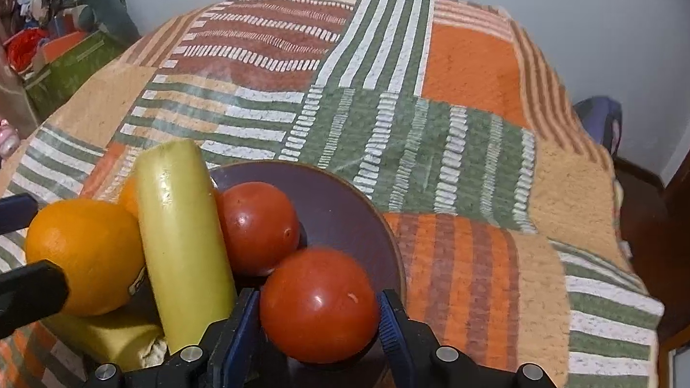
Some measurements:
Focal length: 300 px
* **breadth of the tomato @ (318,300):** 1.7 inches
